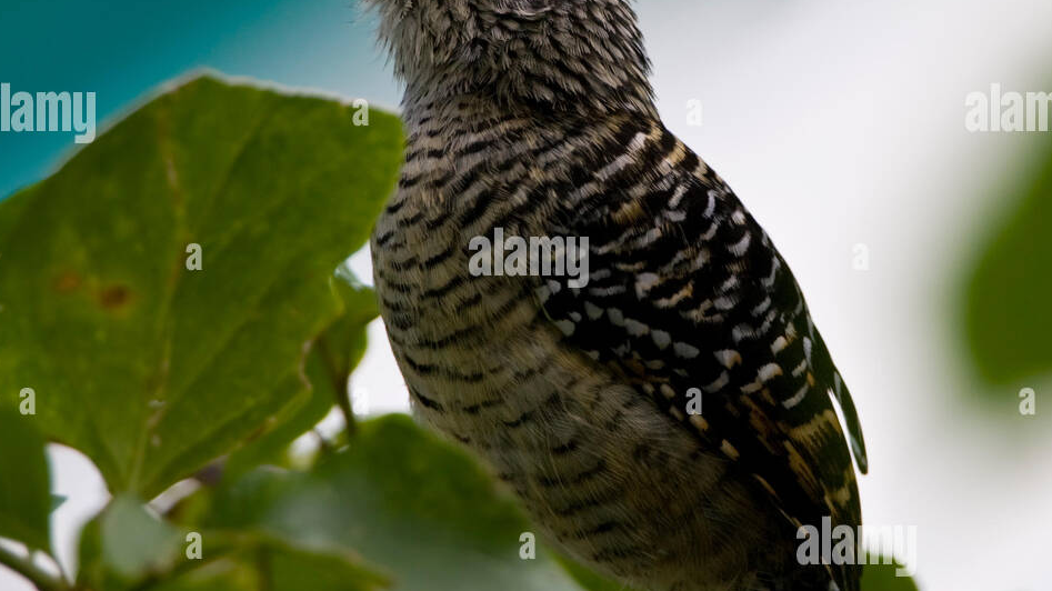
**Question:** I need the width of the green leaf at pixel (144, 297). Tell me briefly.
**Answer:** The physical width of the green leaf at pixel (144, 297) comes out to 5.3 cm.

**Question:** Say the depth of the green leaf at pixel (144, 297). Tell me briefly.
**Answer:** The green leaf at pixel (144, 297) lies at roughly 27.1 cm from the camera.

